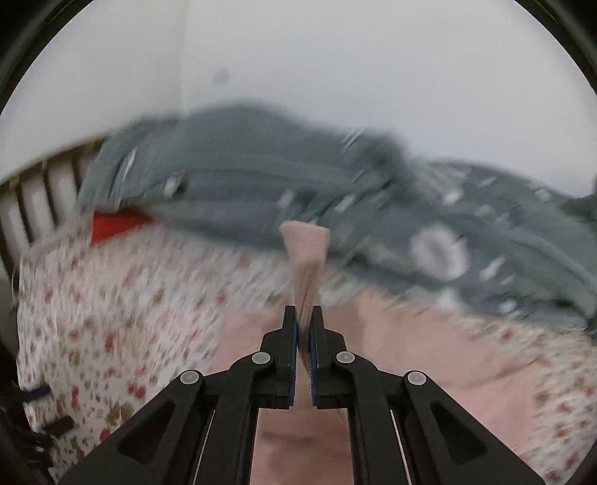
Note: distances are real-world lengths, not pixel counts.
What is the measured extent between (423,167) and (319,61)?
45.4 centimetres

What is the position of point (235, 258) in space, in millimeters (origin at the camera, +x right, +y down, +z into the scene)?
(-134, 9, 441)

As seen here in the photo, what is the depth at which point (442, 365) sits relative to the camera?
229 mm

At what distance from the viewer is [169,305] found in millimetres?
311

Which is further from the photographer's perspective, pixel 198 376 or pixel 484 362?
pixel 484 362

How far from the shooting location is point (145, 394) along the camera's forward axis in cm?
17.6

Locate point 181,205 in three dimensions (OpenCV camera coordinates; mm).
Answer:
(-260, -104, 436)

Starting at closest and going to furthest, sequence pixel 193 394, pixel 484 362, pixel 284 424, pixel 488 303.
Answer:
pixel 193 394
pixel 284 424
pixel 484 362
pixel 488 303

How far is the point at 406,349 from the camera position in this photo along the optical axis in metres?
0.258

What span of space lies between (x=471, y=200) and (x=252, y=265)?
0.422m

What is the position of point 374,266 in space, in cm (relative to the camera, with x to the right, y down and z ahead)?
(11.7, 2.0, 36.7)

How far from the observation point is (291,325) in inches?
4.03

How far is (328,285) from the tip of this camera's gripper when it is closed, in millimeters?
249

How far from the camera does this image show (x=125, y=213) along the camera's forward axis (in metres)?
0.554

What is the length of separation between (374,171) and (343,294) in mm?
213

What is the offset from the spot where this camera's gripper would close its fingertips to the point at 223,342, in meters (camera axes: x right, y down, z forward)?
(-0.101, 0.075, 0.132)

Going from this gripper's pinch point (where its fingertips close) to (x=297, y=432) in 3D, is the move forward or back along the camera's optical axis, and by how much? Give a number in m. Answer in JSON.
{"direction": "forward", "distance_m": 0.026}

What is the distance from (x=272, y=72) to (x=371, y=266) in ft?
2.242

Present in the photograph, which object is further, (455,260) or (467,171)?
(467,171)

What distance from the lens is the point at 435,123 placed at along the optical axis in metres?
0.466

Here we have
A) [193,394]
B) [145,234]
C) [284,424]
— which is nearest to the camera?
[193,394]

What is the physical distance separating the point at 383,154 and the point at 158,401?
400 millimetres

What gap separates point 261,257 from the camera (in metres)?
0.445

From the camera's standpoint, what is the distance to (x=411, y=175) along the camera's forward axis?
32.6cm

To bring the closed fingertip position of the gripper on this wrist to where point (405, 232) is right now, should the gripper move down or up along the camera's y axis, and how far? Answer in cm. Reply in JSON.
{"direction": "up", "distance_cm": 6.7}

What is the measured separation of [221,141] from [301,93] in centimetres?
36.6

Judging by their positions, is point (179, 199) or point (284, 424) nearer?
point (284, 424)
